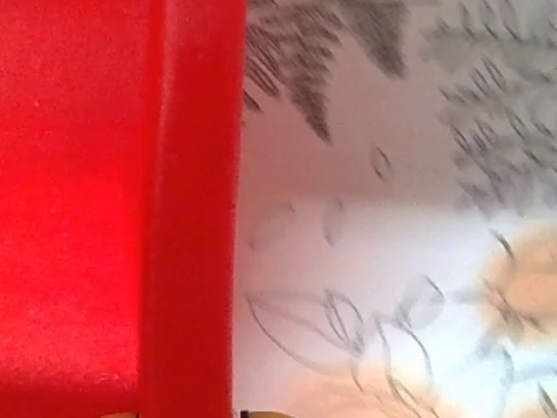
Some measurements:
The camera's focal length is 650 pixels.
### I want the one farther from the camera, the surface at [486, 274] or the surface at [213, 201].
The surface at [486, 274]

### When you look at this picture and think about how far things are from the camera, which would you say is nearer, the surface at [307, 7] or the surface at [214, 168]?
The surface at [214, 168]

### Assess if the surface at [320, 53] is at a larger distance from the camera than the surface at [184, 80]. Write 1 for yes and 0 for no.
1

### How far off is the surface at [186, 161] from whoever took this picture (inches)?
2.6 in

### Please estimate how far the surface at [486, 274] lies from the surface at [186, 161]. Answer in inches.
3.5 in

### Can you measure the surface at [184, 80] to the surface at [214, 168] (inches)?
0.4 in

